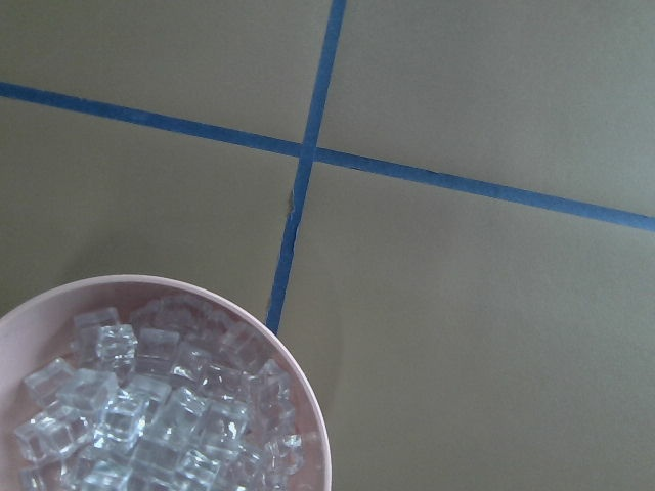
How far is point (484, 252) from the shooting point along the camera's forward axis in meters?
0.341

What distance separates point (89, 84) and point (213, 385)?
0.745 ft

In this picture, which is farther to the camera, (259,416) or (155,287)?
(259,416)

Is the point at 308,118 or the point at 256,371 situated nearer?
the point at 256,371

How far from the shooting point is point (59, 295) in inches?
9.32

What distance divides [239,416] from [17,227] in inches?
8.14

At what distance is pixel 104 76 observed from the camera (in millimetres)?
334

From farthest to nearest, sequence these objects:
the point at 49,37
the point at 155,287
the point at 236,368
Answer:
the point at 49,37 → the point at 236,368 → the point at 155,287

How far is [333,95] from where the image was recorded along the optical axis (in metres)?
0.338

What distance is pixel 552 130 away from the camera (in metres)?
0.343

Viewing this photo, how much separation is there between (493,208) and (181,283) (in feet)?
0.733

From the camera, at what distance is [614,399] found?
34.2 centimetres

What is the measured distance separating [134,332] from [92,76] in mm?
187

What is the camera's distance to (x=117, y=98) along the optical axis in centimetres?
33.4

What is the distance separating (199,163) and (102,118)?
0.075m

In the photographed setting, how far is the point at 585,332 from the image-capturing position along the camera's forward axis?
34.2cm

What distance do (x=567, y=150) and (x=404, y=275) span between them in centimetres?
14.9

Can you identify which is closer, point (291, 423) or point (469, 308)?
point (291, 423)

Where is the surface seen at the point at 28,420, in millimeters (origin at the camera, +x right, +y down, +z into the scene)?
(-180, 106, 282)

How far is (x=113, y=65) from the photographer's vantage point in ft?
1.097

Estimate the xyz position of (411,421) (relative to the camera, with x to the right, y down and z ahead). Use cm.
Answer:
(5.9, 12.7, 33.7)

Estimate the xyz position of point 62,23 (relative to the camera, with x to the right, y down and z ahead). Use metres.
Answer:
(-0.188, -0.157, 0.334)

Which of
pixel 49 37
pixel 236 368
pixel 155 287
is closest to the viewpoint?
pixel 155 287
